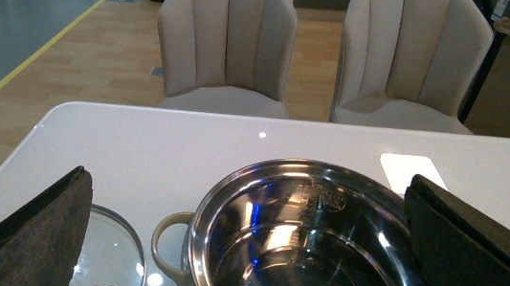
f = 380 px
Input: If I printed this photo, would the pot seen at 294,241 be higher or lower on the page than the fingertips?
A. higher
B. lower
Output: B
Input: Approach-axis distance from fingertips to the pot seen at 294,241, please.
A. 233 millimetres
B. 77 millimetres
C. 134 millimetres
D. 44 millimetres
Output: A
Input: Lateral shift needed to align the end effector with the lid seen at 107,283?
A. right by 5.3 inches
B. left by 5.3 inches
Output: B
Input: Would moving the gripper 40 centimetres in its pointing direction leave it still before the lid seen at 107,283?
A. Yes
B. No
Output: B
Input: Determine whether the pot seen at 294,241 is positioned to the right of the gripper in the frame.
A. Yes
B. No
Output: A
